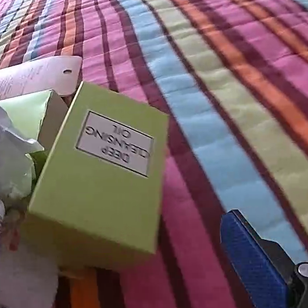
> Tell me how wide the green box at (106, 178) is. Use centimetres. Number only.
5.5
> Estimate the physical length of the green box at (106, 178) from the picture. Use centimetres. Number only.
9.9
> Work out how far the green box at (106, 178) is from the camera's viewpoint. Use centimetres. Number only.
12.0
